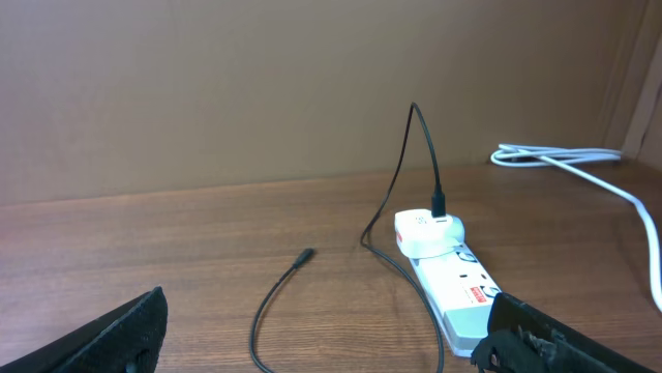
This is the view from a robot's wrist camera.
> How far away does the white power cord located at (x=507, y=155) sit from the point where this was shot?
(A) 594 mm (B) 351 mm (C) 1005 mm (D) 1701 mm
A
